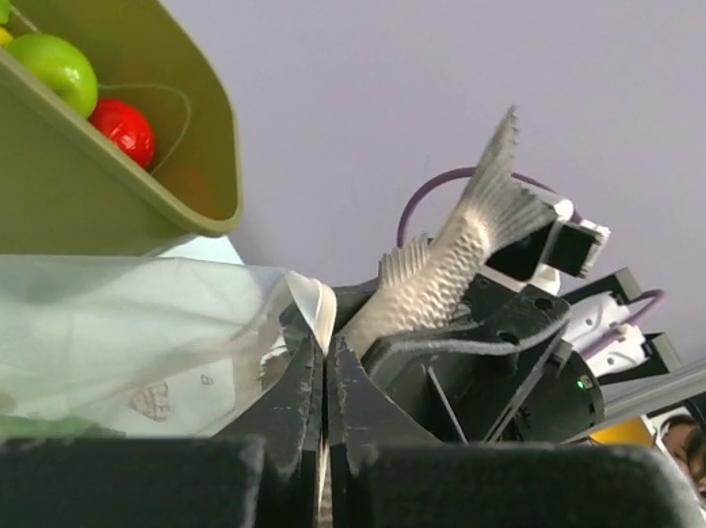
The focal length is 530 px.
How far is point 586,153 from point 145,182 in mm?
617

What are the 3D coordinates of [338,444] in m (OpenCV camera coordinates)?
(-0.002, 0.026, 0.076)

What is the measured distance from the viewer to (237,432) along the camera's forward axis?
0.081 metres

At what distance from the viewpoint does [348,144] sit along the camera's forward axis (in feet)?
2.555

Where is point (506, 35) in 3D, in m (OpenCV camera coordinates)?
(0.199, -0.300, 0.713)

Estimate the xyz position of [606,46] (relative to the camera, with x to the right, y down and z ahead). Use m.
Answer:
(0.323, -0.279, 0.700)

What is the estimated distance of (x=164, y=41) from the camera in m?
0.527

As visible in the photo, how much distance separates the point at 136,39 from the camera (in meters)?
0.521

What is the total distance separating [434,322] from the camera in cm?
17.6

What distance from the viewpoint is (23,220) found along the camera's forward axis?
0.336 m

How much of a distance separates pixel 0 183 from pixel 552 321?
318 millimetres

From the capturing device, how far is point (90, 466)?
0.032m

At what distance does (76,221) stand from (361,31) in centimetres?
52.8

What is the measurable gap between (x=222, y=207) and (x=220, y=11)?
1.510 ft

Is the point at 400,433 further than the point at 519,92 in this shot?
No

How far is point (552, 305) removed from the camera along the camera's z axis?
206mm

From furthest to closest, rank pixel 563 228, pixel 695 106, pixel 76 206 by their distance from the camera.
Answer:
pixel 695 106
pixel 76 206
pixel 563 228

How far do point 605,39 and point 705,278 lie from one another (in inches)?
14.11

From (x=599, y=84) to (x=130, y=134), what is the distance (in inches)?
23.11

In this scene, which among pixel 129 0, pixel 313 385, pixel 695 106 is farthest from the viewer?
pixel 695 106

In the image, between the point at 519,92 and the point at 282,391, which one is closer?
the point at 282,391

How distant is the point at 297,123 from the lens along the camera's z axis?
781 millimetres
